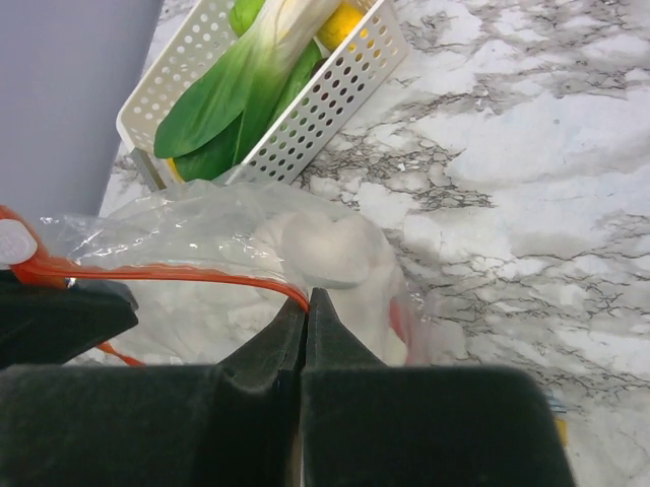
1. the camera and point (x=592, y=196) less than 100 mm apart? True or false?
False
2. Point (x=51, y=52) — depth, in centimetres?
55.5 cm
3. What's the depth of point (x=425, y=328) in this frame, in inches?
13.4 in
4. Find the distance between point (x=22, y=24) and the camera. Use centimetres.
52.4 cm
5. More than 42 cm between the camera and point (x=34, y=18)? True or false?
True
